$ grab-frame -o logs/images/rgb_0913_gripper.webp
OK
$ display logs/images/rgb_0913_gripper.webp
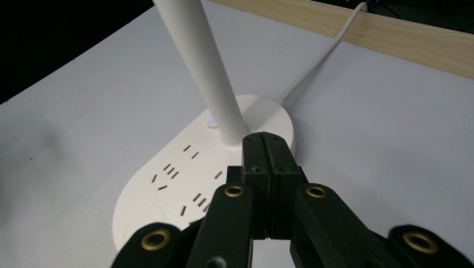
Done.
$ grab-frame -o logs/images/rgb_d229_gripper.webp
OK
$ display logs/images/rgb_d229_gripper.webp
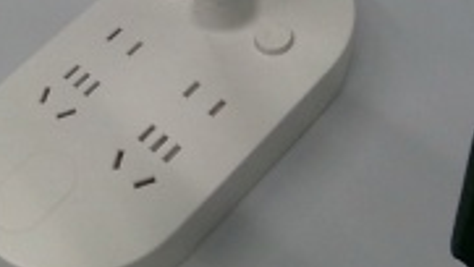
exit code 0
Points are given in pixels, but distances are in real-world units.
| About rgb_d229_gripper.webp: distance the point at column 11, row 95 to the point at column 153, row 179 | 0.072 metres. |
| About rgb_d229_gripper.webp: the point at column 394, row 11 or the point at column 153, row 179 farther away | The point at column 394, row 11. |
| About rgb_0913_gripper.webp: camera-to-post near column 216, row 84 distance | 0.156 metres. |
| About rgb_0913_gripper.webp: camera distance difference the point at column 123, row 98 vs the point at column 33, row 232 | 0.090 metres. |
